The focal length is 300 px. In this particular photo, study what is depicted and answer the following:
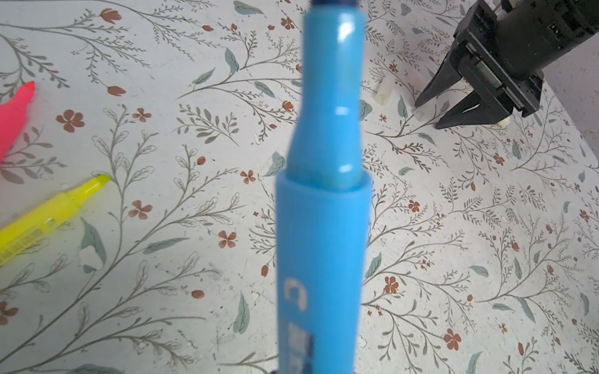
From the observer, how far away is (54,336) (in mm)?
174

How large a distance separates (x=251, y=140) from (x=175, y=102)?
6.7 centimetres

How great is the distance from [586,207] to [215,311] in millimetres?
535

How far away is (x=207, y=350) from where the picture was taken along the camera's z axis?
195mm

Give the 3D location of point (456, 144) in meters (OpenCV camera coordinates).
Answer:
(0.198, -0.049, 0.378)

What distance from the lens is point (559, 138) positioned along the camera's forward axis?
1.589 feet

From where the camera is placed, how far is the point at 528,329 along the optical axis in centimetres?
29.4

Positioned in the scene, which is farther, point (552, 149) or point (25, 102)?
point (552, 149)

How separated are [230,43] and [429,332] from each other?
318 mm

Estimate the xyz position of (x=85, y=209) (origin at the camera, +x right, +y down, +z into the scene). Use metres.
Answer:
(-0.141, 0.015, 0.209)

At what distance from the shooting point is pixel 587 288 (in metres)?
0.35

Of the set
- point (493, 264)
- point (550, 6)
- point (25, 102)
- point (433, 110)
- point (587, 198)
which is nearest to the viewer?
point (25, 102)

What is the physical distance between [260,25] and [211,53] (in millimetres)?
72

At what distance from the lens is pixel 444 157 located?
0.36m

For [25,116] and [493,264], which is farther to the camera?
[493,264]

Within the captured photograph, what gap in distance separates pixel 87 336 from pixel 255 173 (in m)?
0.15

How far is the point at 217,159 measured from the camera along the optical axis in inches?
10.10

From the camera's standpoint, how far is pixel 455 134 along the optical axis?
38.7cm

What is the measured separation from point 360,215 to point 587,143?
739mm

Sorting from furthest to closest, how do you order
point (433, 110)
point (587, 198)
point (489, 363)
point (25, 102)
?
point (587, 198) > point (433, 110) > point (489, 363) > point (25, 102)

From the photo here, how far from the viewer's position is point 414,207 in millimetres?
310

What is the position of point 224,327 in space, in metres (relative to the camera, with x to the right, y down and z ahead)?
(-0.051, 0.091, 0.204)
